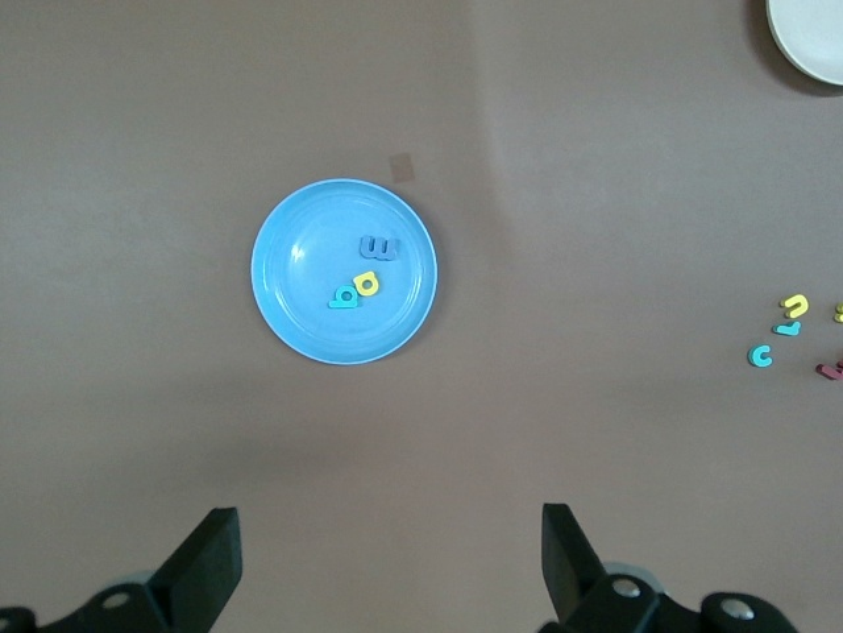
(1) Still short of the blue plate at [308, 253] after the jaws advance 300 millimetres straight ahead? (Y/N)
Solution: Y
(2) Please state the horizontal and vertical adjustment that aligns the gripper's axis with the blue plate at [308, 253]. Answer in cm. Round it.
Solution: left 12 centimetres, then up 10 centimetres
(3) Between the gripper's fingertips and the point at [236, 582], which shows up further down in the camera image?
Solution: the point at [236, 582]
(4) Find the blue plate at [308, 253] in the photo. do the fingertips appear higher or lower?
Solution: lower
